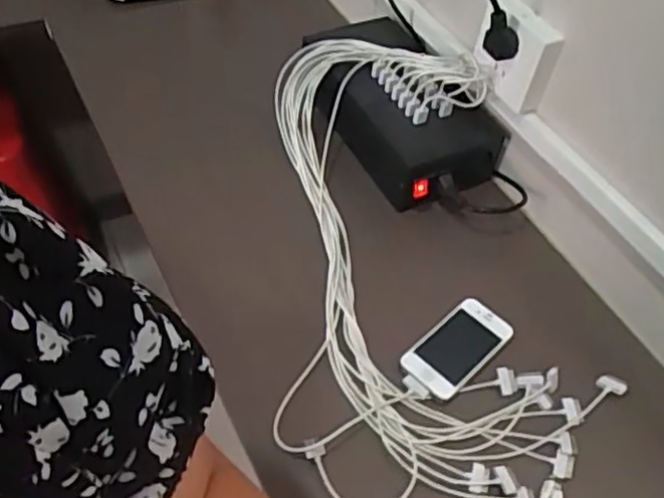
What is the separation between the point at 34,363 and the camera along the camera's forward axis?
0.205 m

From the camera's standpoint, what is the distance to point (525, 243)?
0.756 m

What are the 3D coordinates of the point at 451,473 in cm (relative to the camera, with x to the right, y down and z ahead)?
(10.0, 18.9, 57.0)

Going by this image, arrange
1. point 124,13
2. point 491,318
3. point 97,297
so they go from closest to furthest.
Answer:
point 97,297, point 491,318, point 124,13

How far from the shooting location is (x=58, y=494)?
209 mm

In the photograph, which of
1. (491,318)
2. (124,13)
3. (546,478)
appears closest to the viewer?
(546,478)

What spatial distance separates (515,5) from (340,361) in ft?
1.269

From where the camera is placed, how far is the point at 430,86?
0.736m

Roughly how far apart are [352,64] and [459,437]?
431 mm

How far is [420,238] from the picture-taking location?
75.5 cm

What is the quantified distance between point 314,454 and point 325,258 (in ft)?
0.702

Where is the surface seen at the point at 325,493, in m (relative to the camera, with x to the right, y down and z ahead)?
(-0.005, 0.201, 0.556)

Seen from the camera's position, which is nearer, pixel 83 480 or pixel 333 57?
pixel 83 480

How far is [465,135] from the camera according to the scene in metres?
0.729

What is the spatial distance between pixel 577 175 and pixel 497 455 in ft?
0.954

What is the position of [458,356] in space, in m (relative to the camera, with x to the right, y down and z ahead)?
(0.118, 0.101, 0.633)

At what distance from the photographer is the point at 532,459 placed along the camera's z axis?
23.11 inches

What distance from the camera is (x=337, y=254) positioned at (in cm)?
69.7

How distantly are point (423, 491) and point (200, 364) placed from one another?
31.9cm

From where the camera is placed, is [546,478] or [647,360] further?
[647,360]

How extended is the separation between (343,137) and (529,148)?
0.715 feet

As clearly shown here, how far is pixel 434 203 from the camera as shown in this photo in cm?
76.3

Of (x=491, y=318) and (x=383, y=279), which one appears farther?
(x=383, y=279)
